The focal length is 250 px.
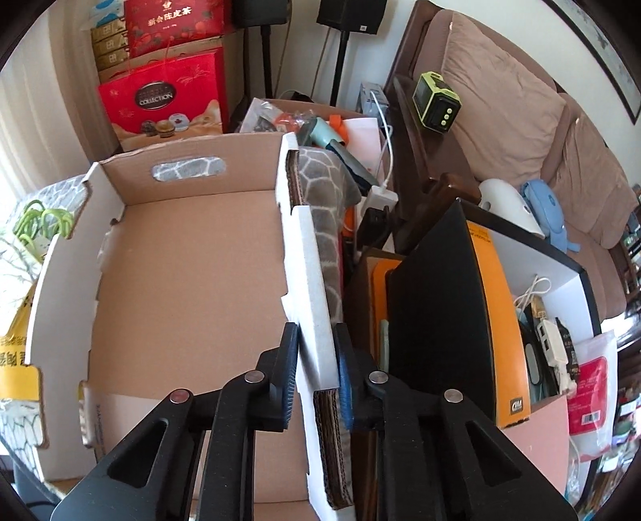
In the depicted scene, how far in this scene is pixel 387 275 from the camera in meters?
0.245

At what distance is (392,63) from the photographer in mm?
642

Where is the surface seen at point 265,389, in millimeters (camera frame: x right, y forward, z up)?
(-17, 74, -41)

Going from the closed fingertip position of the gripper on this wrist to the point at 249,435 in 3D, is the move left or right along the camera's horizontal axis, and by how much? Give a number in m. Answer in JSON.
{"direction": "left", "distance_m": 0.020}

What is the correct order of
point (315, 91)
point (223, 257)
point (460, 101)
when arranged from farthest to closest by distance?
point (315, 91) → point (460, 101) → point (223, 257)

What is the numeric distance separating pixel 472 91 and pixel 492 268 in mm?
661

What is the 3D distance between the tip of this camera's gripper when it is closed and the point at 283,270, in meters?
0.069

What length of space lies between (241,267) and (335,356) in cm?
11.5

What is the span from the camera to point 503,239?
0.161m

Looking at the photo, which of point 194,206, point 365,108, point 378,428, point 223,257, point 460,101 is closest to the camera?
point 378,428

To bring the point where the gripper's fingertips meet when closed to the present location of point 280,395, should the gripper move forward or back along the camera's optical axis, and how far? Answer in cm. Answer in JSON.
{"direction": "back", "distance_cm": 5.7}

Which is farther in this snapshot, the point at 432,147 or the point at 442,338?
the point at 432,147

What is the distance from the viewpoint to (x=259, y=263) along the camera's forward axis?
7.34 inches

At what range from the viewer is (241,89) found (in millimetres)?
633

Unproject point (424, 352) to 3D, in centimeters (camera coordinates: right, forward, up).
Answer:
(7.4, 14.8, -5.8)

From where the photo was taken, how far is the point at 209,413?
64 millimetres

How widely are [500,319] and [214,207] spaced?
241 millimetres

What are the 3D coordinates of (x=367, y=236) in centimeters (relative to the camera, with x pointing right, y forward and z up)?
(7.9, 35.9, 4.4)

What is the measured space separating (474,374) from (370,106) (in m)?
0.748

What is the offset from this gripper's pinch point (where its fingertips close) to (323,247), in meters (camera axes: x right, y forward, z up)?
(0.006, 0.062, 0.052)

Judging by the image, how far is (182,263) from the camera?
0.179 m

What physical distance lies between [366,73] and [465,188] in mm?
735

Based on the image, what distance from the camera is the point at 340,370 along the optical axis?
8.8cm

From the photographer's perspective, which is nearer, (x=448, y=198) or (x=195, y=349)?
(x=195, y=349)

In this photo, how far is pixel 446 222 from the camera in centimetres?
14.8

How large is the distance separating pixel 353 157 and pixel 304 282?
0.467 m

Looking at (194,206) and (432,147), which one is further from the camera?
(432,147)
